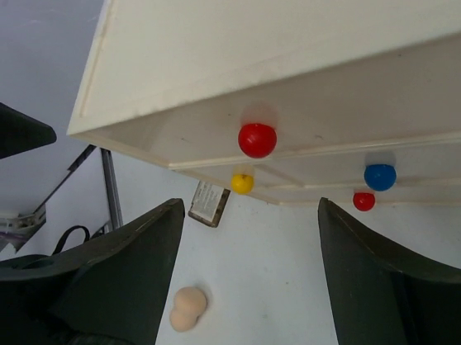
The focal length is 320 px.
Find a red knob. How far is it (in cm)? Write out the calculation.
Location: (258, 138)
Endpoints: (238, 140), (276, 140)
Span in the image = 276 − 238 = 38 px
Physical span ≈ 1.8 cm
Distance from the camera = focal length × physical span / span in the image = 320 × 1.8 / 38 = 15.2 cm
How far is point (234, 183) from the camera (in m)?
0.257
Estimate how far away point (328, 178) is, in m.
0.242
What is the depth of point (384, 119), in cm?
13.3
